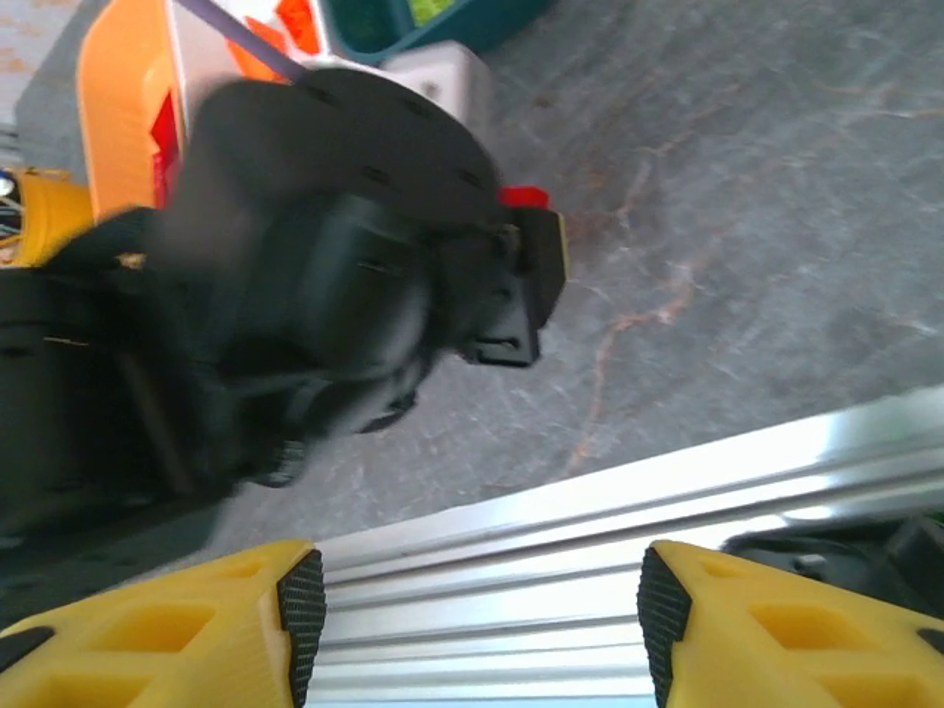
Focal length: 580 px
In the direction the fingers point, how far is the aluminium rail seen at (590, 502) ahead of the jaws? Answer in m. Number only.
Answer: 0.208
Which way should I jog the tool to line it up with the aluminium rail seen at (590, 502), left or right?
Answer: right
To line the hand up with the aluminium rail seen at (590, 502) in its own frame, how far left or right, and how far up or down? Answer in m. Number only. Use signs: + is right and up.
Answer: 0.069, -0.167
